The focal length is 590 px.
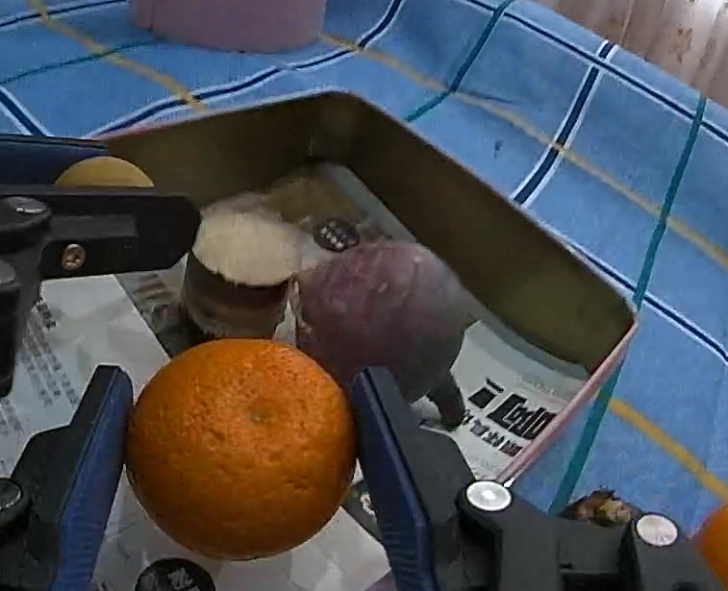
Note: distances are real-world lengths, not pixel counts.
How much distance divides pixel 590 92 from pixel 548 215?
0.115 meters

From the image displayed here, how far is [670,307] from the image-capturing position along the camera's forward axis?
0.263 meters

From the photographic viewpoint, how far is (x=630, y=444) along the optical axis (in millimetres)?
197

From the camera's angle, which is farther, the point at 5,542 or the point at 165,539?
the point at 165,539

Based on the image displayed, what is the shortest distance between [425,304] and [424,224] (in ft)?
0.275

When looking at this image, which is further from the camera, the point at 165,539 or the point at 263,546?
the point at 165,539

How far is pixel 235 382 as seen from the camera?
10.7 centimetres

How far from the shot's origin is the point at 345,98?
0.227 meters

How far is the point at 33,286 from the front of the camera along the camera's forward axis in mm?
75

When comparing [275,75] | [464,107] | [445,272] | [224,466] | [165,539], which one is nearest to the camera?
[224,466]

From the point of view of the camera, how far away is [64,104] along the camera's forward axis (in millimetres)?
245

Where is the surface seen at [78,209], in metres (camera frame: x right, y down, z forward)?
(-0.053, -0.016, 0.100)

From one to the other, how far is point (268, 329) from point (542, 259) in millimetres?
94

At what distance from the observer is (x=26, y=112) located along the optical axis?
0.232 metres

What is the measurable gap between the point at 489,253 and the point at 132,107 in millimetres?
177

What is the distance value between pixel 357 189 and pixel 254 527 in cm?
17.1

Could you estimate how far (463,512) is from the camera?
0.260ft

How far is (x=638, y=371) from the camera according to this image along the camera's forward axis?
225mm

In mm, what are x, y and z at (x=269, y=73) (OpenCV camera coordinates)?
(-51, -127, 319)

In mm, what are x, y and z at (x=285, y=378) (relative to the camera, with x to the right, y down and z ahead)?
(-15, 16, 110)

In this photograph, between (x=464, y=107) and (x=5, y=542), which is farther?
(x=464, y=107)

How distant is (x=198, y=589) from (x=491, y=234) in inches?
5.85

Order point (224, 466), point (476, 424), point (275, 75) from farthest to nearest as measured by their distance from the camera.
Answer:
1. point (275, 75)
2. point (476, 424)
3. point (224, 466)
